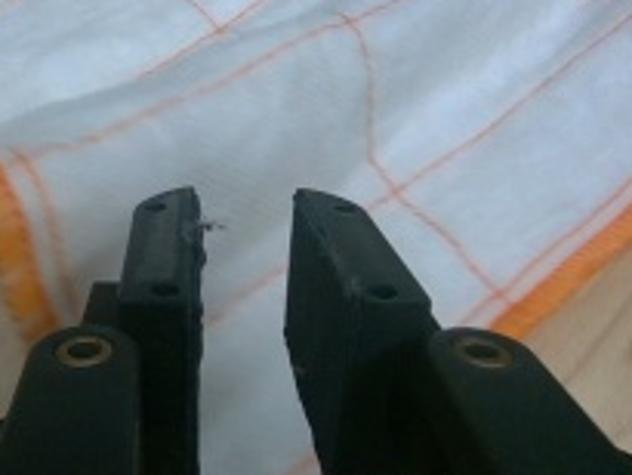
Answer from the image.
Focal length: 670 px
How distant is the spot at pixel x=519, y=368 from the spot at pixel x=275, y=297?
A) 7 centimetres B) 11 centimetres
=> A)
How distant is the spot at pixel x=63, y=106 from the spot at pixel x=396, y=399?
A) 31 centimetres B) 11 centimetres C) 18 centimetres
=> B)
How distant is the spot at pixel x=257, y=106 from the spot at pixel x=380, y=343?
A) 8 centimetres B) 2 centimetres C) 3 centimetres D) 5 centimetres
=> A)
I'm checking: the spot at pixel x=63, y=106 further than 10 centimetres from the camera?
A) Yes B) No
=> A)
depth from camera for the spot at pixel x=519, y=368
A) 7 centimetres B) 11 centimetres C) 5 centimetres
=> A)
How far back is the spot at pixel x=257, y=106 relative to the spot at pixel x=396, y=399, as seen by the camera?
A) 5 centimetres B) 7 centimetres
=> B)
